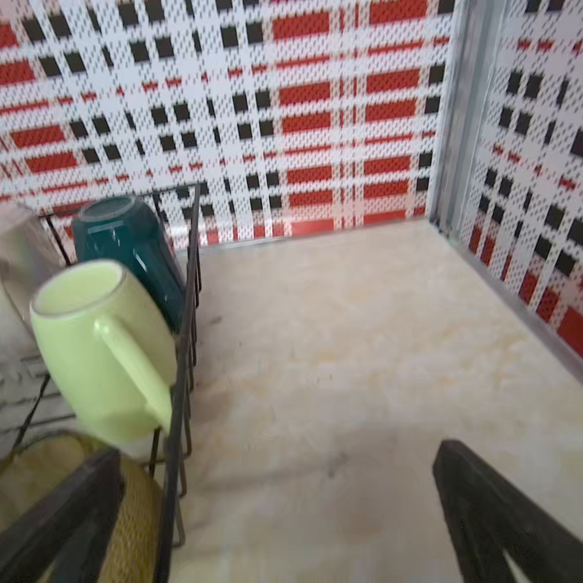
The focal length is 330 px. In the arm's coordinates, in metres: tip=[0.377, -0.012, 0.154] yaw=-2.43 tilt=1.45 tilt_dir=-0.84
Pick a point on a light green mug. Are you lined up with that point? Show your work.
Light green mug: pixel (104, 348)
Spot straight below the gripper: below the picture
Error right in the picture ≈ -0.108 m
Error up in the picture ≈ 0.094 m
Picture right, in the arm's axes = (cos(yaw), sin(yaw)) = (cos(-2.43), sin(-2.43)) = (-0.757, -0.653)
Picture up, in the arm's axes = (-sin(yaw), cos(yaw)) = (0.653, -0.757)
Move = error right · picture right + error up · picture up = -0.108 · (-0.757, -0.653) + 0.094 · (0.653, -0.757) = (0.143, -0.001) m
Target = tip + move = (0.377, -0.012) + (0.143, -0.001) = (0.520, -0.013) m
Distance to move = √(0.143² + (-0.001)²) = 0.143 m
Lined up (within 0.02 m)? 0.143 ≥ 0.02, so no
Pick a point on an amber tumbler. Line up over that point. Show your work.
Amber tumbler: pixel (134, 504)
Spot straight below the gripper: below the picture
Error right in the picture ≈ -0.080 m
Error up in the picture ≈ 0.030 m
Picture right, in the arm's axes = (cos(yaw), sin(yaw)) = (cos(-2.43), sin(-2.43)) = (-0.757, -0.653)
Picture up, in the arm's axes = (-sin(yaw), cos(yaw)) = (0.653, -0.757)
Move = error right · picture right + error up · picture up = -0.080 · (-0.757, -0.653) + 0.030 · (0.653, -0.757) = (0.080, 0.030) m
Target = tip + move = (0.377, -0.012) + (0.080, 0.030) = (0.457, 0.018) m
Distance to move = √(0.080² + 0.030²) = 0.085 m
Lined up before the move (within 0.02 m)? 0.085 ≥ 0.02, so no
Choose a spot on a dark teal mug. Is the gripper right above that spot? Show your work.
Dark teal mug: pixel (129, 247)
Spot straight below the gripper: below the picture
Error right in the picture ≈ -0.123 m
Error up in the picture ≈ 0.190 m
Picture right, in the arm's axes = (cos(yaw), sin(yaw)) = (cos(-2.43), sin(-2.43)) = (-0.757, -0.653)
Picture up, in the arm's axes = (-sin(yaw), cos(yaw)) = (0.653, -0.757)
Move = error right · picture right + error up · picture up = -0.123 · (-0.757, -0.653) + 0.190 · (0.653, -0.757) = (0.217, -0.064) m
Target = tip + move = (0.377, -0.012) + (0.217, -0.064) = (0.594, -0.076) m
Distance to move = √(0.217² + (-0.064)²) = 0.226 m
Lined up (within 0.02 m)? 0.226 ≥ 0.02, so no
